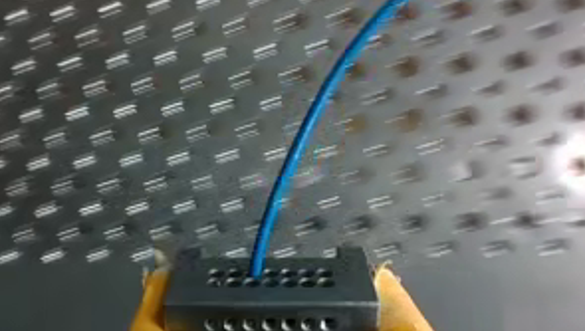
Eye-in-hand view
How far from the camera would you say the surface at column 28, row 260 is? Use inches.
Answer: roughly 9.7 in
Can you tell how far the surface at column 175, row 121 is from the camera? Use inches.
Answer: roughly 9.3 in
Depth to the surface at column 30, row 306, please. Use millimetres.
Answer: roughly 248 mm
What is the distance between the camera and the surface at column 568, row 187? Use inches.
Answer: roughly 8.9 in
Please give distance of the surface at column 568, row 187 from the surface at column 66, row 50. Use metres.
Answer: roughly 0.200 m
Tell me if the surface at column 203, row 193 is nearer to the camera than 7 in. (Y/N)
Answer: N
